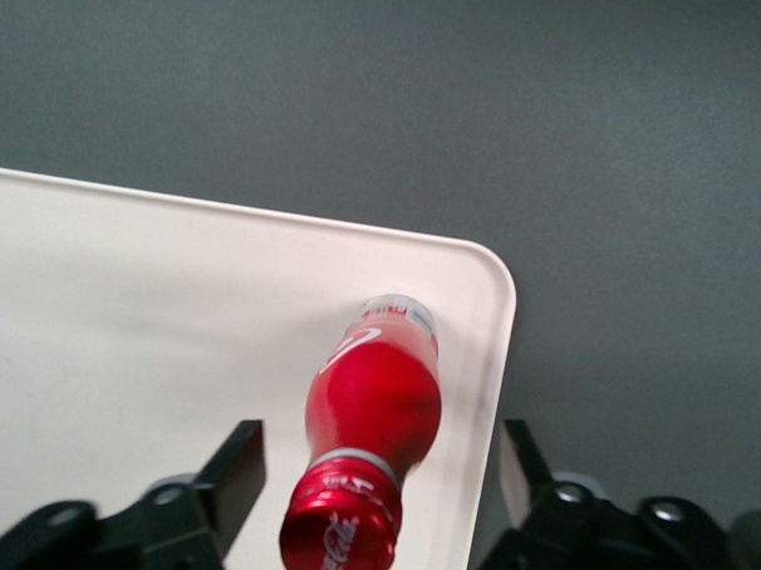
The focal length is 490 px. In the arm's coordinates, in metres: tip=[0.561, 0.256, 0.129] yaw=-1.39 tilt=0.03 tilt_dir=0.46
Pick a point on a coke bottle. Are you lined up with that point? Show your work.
Coke bottle: pixel (368, 433)
Where the gripper would land: (377, 435)
Offset right in the picture ≈ -0.001 m
Offset up in the picture ≈ 0.007 m
Picture right, in the arm's axes = (cos(yaw), sin(yaw)) = (cos(-1.39), sin(-1.39)) = (0.180, -0.984)
Picture up, in the arm's axes = (-sin(yaw), cos(yaw)) = (0.984, 0.180)
Move = offset right · picture right + offset up · picture up = -0.001 · (0.180, -0.984) + 0.007 · (0.984, 0.180) = (0.007, 0.002) m
New position = tip + move = (0.561, 0.256) + (0.007, 0.002) = (0.568, 0.258) m
Length of the move = √(0.007² + 0.002²) = 0.007 m
Lined up (within 0.02 m)? 0.007 < 0.02, so yes
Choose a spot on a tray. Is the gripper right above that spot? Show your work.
Tray: pixel (138, 320)
Where the gripper would land: (377, 435)
Offset right in the picture ≈ -0.158 m
Offset up in the picture ≈ 0.011 m
Picture right, in the arm's axes = (cos(yaw), sin(yaw)) = (cos(-1.39), sin(-1.39)) = (0.180, -0.984)
Picture up, in the arm's axes = (-sin(yaw), cos(yaw)) = (0.984, 0.180)
Move = offset right · picture right + offset up · picture up = -0.158 · (0.180, -0.984) + 0.011 · (0.984, 0.180) = (-0.018, 0.157) m
New position = tip + move = (0.561, 0.256) + (-0.018, 0.157) = (0.543, 0.413) m
Length of the move = √((-0.018)² + 0.157²) = 0.158 m
Lined up (within 0.02 m)? 0.158 ≥ 0.02, so no
